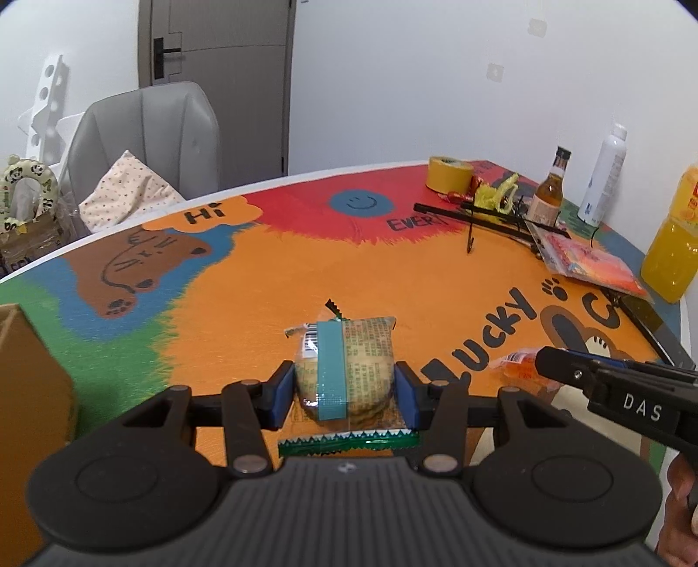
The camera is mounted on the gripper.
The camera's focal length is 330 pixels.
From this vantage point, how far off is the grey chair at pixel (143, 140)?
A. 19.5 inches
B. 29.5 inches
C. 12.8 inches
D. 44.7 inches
B.
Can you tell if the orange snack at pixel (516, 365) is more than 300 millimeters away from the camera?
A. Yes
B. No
B.
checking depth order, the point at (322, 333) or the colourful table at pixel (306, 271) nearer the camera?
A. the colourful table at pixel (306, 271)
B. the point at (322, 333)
B.
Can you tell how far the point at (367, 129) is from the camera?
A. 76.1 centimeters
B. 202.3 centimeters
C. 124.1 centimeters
C.
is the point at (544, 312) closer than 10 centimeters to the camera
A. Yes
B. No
B.
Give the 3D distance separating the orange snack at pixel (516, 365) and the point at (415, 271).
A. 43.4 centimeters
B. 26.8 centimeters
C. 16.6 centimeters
C.
